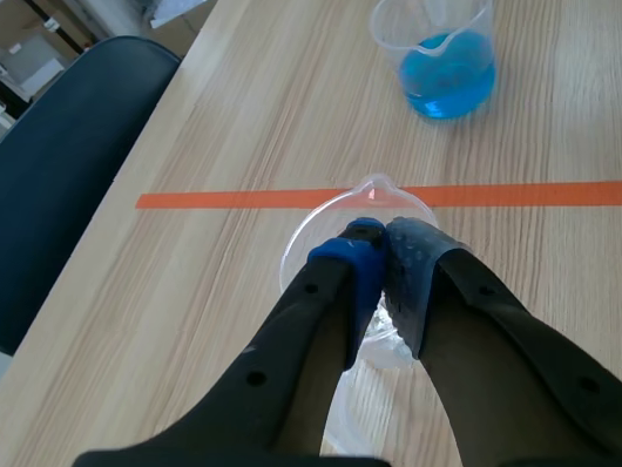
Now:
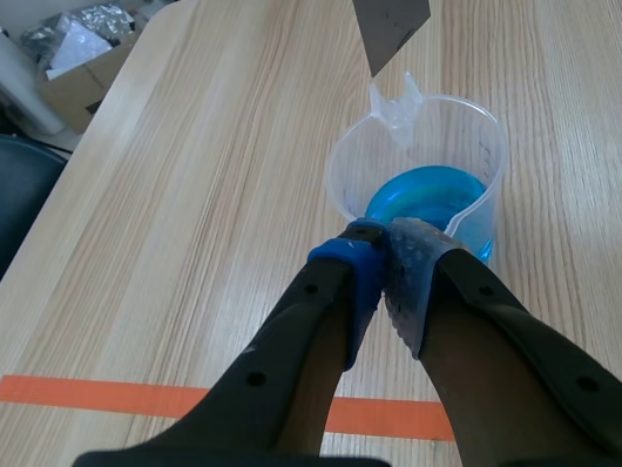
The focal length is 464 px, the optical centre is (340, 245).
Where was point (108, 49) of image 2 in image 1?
[203, 1]
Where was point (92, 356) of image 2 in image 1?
[201, 178]
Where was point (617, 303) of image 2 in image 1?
[579, 120]
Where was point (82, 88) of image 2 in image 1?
[181, 35]
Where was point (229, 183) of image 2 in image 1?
[304, 64]
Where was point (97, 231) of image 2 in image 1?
[205, 104]
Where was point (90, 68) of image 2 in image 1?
[187, 18]
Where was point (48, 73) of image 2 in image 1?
[152, 23]
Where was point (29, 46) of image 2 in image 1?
out of view
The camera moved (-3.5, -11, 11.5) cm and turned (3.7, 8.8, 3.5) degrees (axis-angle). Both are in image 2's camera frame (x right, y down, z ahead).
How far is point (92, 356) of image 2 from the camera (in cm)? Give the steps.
Match in image 1: (201, 178)
Lens distortion: small
Without the rotation = (201, 178) rotated by (-3.7, -8.8, -3.5) degrees = (117, 217)
Parallax in y = 217 - 356 = -139 px
Pixels from centre = 217 - 245 = -28 px
Depth = (focal length · move down - pixels from centre · move ahead) / parallax = (464 · (-11) - (-28) · 11.5) / (-139) = (-5104 - (-322)) / (-139) = -4782 / (-139) = 34.4 cm
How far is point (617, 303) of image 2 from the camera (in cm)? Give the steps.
Match in image 1: (579, 120)
Lens distortion: small
Without the rotation = (579, 120) rotated by (-3.7, -8.8, -3.5) degrees = (486, 147)
Parallax in y = 147 - 303 = -156 px
Pixels from centre = 147 - 245 = -98 px
Depth = (focal length · move down - pixels from centre · move ahead) / parallax = (464 · (-11) - (-98) · 11.5) / (-156) = (-5104 - (-1127)) / (-156) = -3977 / (-156) = 25.5 cm
